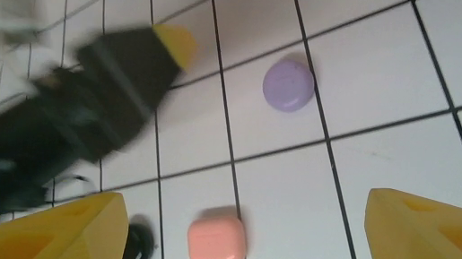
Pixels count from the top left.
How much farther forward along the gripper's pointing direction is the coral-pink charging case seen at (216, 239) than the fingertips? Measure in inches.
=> 6.0 in
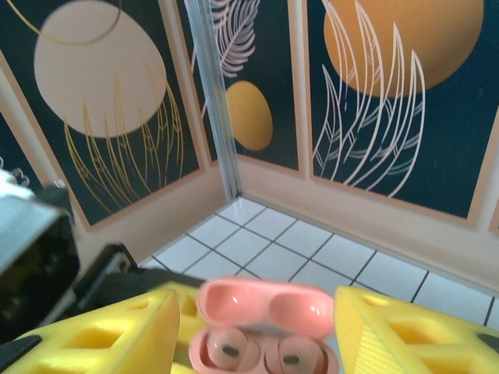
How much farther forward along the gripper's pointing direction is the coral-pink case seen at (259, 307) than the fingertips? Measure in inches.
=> 1.0 in
